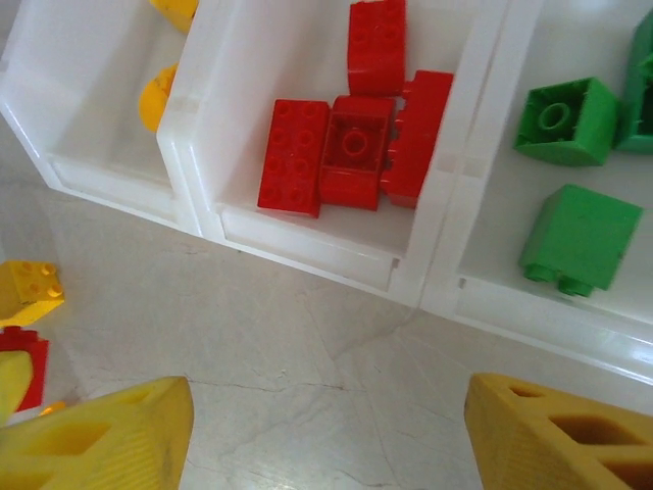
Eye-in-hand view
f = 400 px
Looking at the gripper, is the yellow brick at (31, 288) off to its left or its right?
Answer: Easy: left.
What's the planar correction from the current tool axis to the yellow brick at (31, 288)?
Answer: It's 192 millimeters left and 67 millimeters down in the gripper's frame.
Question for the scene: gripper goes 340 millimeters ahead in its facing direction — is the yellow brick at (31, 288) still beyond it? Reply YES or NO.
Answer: NO
